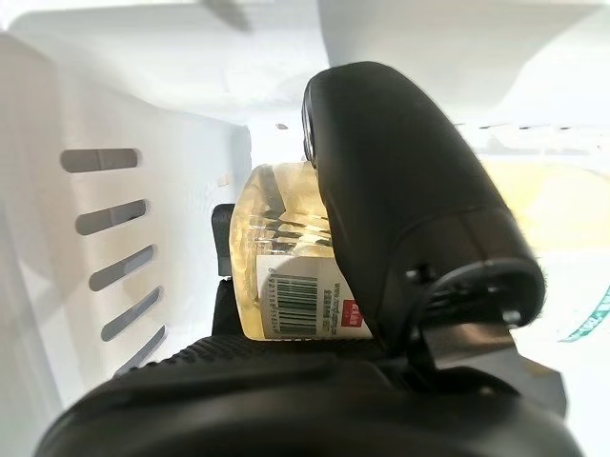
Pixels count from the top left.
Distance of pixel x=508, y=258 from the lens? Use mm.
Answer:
42
